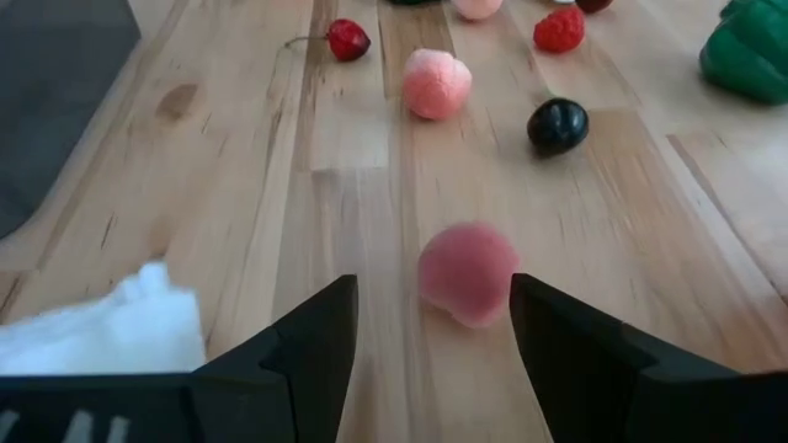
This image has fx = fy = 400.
1. Is the gripper's horizontal pixel coordinate smaller or larger than the dark ball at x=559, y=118's, when x is measured from the right edge of the camera image?
a. larger b. smaller
a
2. From the camera's view, which side of the dark ball, right or left, is farther from the gripper?
a. left b. right
b
